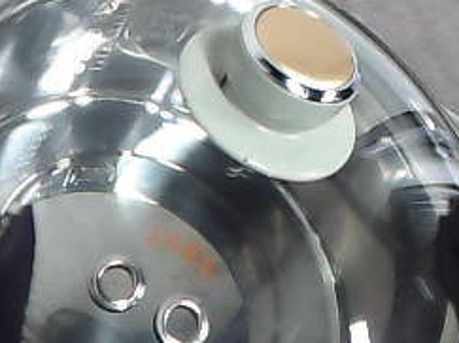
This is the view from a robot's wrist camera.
In image terms, the vertical direction the lid must move to reach the knob is up.
the knob is the destination; in depth from the camera, the lid goes closer
The horizontal direction the lid must move in the image to reach the knob is right.
